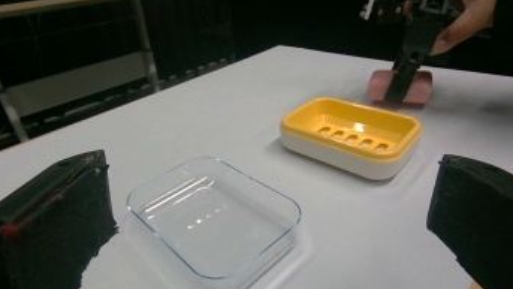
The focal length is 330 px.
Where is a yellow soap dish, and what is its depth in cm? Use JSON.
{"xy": [383, 135], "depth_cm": 36.1}
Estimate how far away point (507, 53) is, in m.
0.360
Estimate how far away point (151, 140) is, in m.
0.423
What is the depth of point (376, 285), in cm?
21.9
